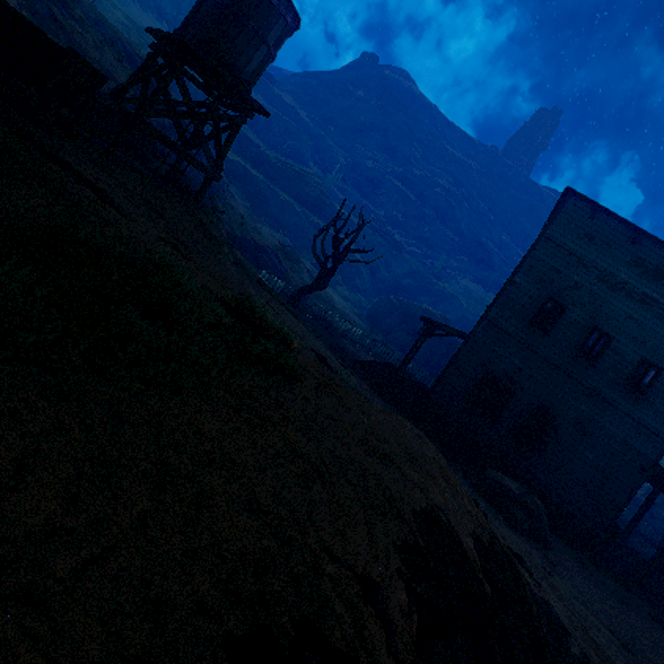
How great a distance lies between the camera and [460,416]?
19.8 metres

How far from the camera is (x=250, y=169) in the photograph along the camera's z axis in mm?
59008

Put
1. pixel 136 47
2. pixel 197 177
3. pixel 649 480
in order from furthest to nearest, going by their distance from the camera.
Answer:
pixel 136 47 > pixel 197 177 > pixel 649 480

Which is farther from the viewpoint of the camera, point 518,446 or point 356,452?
point 518,446

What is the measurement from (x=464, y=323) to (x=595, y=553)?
62.2m

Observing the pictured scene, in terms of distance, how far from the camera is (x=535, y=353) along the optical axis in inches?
750

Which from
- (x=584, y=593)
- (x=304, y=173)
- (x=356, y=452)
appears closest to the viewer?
(x=356, y=452)

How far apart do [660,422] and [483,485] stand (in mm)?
7490

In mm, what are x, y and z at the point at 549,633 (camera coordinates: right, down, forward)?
(3167, 4310, 7454)

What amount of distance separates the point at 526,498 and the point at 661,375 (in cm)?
724

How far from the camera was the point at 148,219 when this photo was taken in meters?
9.73

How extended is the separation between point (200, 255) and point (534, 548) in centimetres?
1216

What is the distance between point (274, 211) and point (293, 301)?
3677 cm

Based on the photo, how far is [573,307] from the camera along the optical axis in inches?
739

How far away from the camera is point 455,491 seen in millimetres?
5228

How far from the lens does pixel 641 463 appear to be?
1797 centimetres

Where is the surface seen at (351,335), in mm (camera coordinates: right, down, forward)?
(1374, 116, 33384)

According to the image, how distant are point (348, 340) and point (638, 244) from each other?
54.8 feet

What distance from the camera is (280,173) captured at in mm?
64365

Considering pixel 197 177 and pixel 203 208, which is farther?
pixel 197 177

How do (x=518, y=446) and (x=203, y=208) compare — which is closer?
(x=203, y=208)

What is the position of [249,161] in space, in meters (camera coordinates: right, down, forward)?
(-10.57, -22.30, 64.35)

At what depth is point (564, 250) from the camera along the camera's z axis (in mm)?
18895
